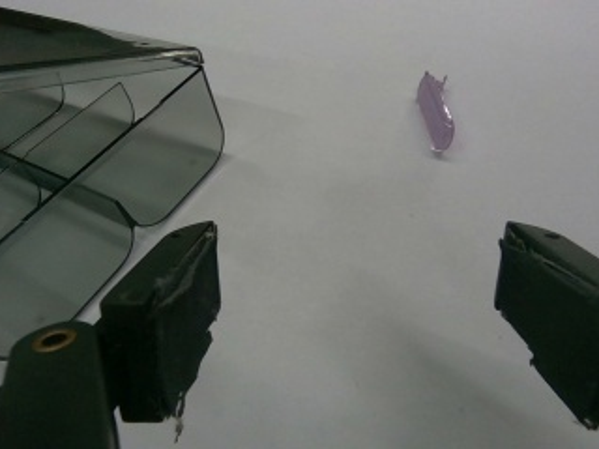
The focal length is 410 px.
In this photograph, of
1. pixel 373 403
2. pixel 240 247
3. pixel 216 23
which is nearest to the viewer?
pixel 373 403

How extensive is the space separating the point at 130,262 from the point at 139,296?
0.11m

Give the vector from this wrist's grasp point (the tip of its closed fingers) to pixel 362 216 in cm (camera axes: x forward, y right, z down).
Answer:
(5.1, 1.0, -1.0)

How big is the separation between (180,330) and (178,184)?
0.11 metres

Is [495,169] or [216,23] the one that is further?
[216,23]

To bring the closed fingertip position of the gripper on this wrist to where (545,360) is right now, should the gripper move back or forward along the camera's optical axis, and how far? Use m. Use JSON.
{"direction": "back", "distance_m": 0.034}

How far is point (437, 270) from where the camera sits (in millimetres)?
143

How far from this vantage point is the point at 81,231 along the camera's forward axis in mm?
177

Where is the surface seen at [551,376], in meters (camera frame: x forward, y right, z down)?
(0.076, 0.049, 0.030)

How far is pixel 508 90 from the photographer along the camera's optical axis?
19.7 cm

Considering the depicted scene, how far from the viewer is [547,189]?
156 millimetres

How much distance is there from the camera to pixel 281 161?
0.19 meters

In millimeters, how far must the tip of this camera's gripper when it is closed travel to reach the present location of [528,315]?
46

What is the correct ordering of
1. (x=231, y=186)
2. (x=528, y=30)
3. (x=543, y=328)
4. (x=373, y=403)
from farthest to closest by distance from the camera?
(x=528, y=30) > (x=231, y=186) > (x=373, y=403) > (x=543, y=328)

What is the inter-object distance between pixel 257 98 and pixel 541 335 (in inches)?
7.34

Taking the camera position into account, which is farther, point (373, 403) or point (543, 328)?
point (373, 403)

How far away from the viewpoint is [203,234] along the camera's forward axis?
0.09 m

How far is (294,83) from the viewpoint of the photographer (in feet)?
0.75

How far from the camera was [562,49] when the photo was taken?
0.695 feet

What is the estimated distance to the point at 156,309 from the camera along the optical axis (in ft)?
0.22

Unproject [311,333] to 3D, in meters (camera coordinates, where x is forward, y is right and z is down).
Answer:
(0.136, 0.004, 0.037)

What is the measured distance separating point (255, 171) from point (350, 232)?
57 mm

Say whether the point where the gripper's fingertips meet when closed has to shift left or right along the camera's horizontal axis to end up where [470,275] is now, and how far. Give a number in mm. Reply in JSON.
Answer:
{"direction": "right", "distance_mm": 45}

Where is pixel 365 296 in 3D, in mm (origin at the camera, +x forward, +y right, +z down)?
(141, 23, 25)

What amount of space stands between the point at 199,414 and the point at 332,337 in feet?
0.15

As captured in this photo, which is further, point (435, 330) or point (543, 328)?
point (435, 330)

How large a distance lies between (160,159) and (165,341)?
109 mm
